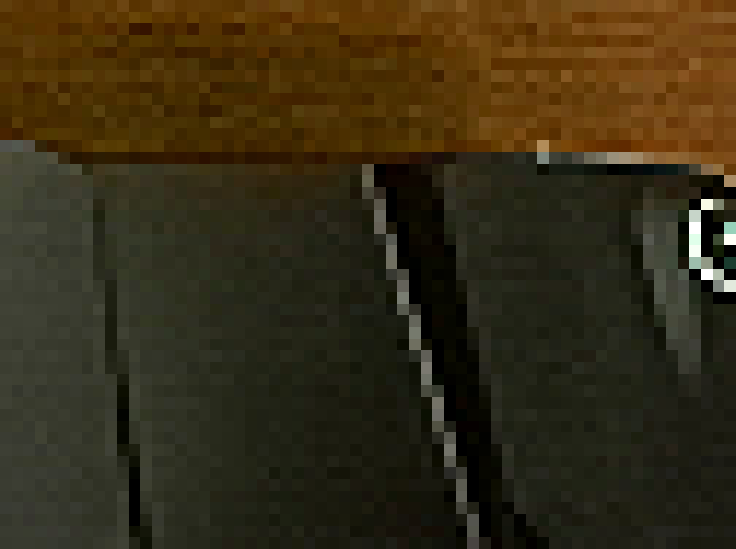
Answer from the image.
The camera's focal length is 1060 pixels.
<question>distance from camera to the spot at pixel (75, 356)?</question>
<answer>Approximately 454 millimetres</answer>
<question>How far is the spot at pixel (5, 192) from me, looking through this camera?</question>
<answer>Approximately 463 millimetres</answer>
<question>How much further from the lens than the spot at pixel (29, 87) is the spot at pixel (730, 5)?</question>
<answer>Approximately 318 millimetres</answer>
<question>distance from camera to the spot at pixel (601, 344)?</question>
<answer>Approximately 598 millimetres</answer>
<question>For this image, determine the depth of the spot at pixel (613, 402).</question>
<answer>Approximately 591 millimetres</answer>
